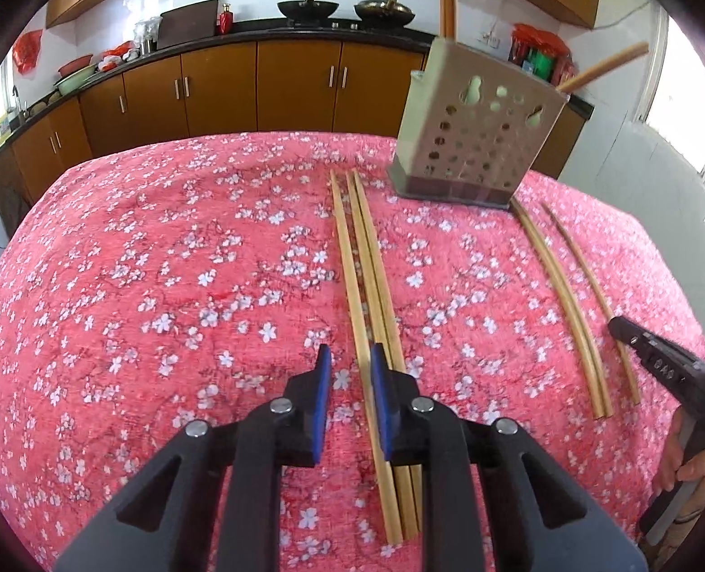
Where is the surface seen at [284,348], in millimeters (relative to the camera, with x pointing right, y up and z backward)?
(-34, -31, -133)

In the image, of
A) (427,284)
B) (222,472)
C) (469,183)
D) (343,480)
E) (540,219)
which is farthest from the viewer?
(540,219)

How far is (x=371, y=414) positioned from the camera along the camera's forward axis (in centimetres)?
11.9

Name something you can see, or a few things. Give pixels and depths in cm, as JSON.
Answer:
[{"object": "red flowered tablecloth", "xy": [150, 284], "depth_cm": 14.1}, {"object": "grey perforated utensil holder", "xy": [475, 140], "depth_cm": 18.4}]

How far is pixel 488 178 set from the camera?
0.218 metres

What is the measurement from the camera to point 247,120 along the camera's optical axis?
3.617 feet

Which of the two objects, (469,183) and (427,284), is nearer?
(427,284)

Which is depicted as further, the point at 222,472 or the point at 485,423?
the point at 485,423

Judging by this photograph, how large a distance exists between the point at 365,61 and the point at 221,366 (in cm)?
131.4

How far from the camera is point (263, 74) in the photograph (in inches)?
36.43

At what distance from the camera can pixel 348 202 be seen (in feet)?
0.697

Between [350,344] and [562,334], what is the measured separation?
157 millimetres

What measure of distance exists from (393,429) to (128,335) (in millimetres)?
148

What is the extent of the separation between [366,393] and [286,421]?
61 mm

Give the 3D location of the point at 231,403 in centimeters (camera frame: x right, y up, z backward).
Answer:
(-5.6, -5.5, -11.1)

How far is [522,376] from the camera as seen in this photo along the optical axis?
0.448 feet

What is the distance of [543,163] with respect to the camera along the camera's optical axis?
1.337 metres

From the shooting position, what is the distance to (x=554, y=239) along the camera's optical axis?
9.24 inches
